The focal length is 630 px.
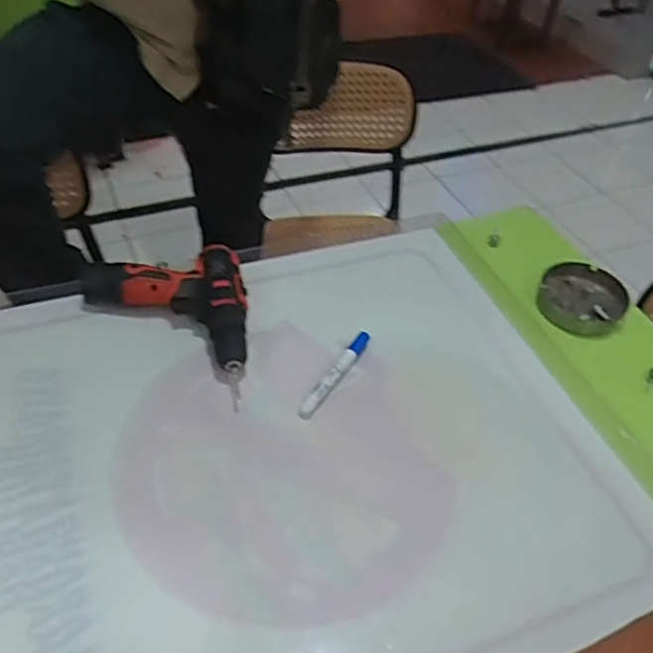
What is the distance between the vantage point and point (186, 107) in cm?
100.6

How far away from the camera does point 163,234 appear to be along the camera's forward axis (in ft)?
6.361

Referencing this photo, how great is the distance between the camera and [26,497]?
2.045ft

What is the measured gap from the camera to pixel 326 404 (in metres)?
0.710

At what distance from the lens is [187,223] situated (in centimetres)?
193.1

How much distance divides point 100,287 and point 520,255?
59.5cm

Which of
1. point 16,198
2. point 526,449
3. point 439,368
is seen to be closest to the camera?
point 526,449

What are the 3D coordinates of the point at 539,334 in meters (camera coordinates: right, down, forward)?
(0.279, 0.011, 0.827)

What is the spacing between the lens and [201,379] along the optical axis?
2.406 ft

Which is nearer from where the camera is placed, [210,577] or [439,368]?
[210,577]

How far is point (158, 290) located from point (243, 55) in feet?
1.239

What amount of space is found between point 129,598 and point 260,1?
29.42 inches

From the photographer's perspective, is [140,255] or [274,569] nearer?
[274,569]

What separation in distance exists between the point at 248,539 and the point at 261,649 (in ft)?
0.328

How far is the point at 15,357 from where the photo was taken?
737 mm

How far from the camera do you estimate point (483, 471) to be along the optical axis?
68.1cm

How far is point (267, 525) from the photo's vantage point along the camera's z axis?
62.1 cm

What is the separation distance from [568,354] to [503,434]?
0.570 ft

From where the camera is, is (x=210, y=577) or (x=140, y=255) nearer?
(x=210, y=577)

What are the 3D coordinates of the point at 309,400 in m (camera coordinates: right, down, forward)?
(-0.020, 0.083, 0.712)

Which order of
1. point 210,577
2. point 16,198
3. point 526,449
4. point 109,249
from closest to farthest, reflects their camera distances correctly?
point 210,577 < point 526,449 < point 16,198 < point 109,249

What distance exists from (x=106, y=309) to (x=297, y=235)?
29.03 inches

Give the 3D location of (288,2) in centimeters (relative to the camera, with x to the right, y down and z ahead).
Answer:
(-5.3, -45.3, 88.3)
